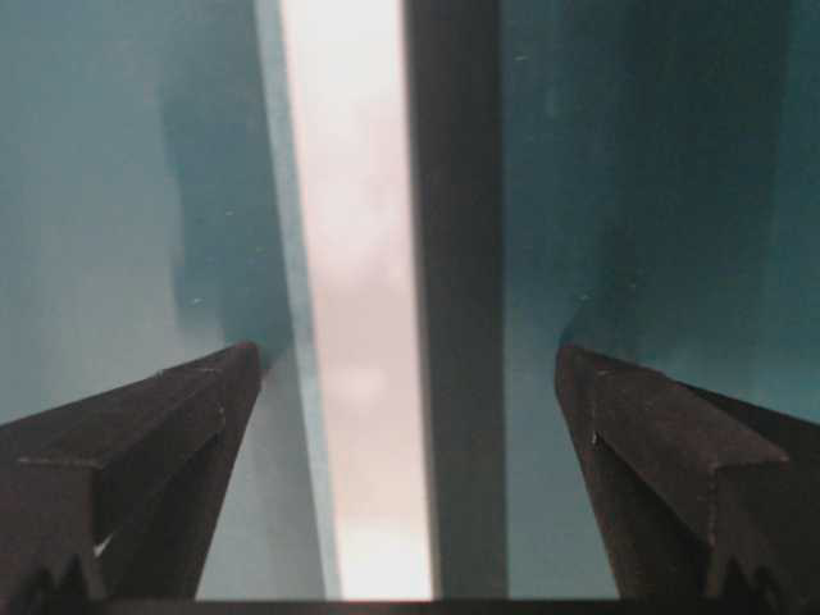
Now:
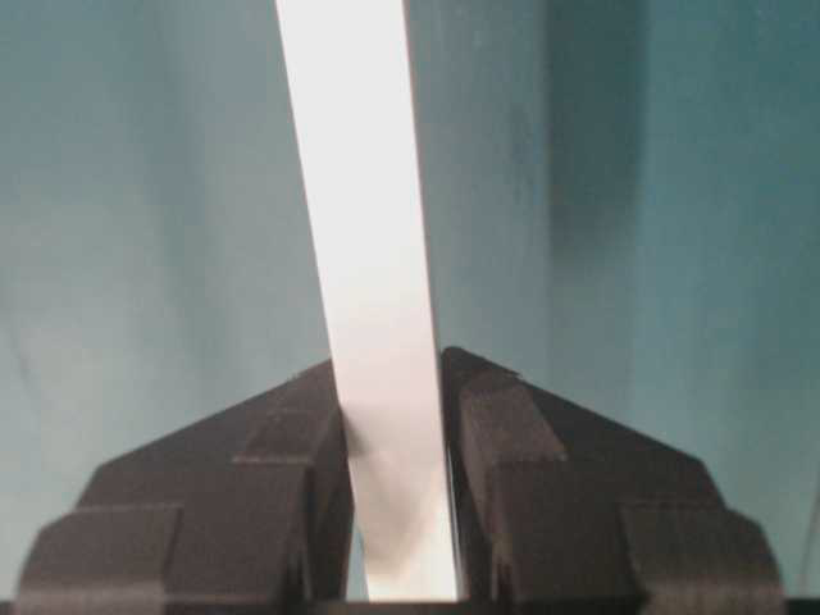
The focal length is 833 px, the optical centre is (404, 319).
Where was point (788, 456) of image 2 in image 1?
out of view
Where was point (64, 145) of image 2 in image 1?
out of view
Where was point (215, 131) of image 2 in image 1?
[65, 248]
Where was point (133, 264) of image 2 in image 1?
out of view
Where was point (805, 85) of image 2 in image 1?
out of view
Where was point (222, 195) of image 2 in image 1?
[82, 358]
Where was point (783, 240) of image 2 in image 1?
out of view
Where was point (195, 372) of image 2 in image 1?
out of view
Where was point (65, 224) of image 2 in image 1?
out of view
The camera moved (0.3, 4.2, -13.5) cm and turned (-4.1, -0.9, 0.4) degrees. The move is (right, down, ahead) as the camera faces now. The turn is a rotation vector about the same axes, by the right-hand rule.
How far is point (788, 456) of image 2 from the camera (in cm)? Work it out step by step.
Same point in image 1: out of view, so can't triangulate
Estimated depth: about 35.2 cm
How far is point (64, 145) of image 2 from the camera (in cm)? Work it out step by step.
Same point in image 1: out of view, so can't triangulate
Estimated depth: about 30.2 cm
